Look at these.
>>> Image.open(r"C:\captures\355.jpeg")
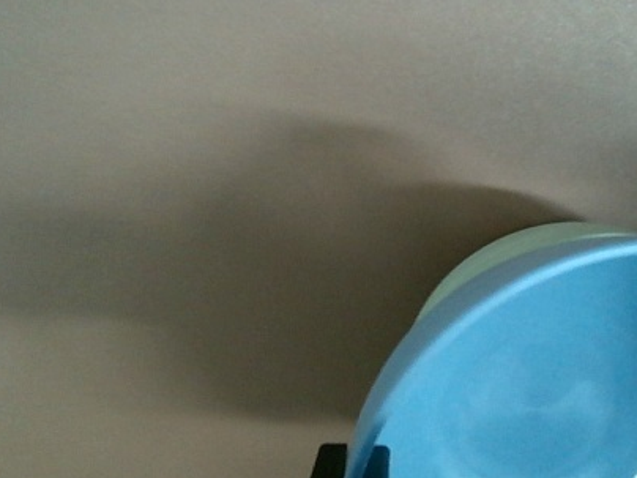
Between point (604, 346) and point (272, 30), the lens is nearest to point (604, 346).
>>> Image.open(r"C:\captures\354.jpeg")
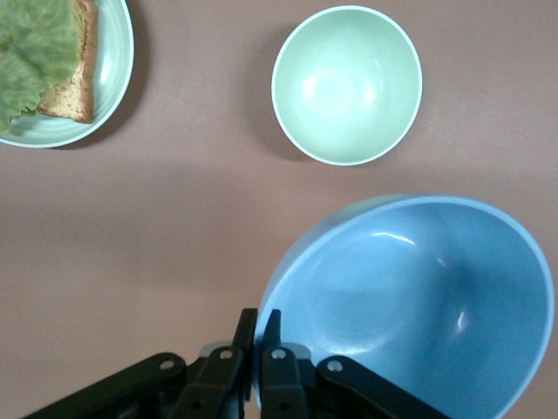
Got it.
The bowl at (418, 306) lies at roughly 8 inches from the camera.
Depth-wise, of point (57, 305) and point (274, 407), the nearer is point (274, 407).
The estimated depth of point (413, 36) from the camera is 13 inches.
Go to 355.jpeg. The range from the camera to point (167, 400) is 11 inches.
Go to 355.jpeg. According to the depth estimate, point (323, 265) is 10 inches from the camera.
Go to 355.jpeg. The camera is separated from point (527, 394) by 8 inches.
